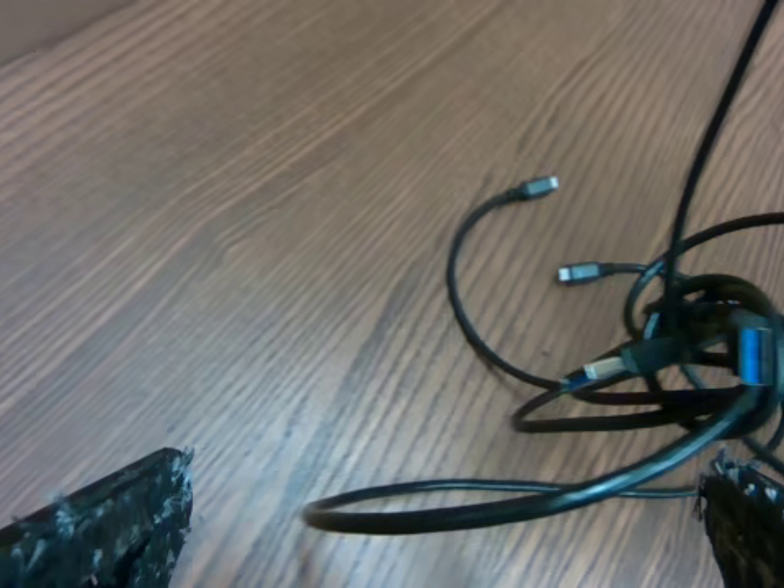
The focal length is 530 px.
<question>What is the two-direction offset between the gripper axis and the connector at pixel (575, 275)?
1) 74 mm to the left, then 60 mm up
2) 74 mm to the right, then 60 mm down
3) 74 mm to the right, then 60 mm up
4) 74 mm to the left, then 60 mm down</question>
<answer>2)</answer>
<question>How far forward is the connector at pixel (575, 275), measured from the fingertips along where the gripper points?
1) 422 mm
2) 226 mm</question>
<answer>2)</answer>
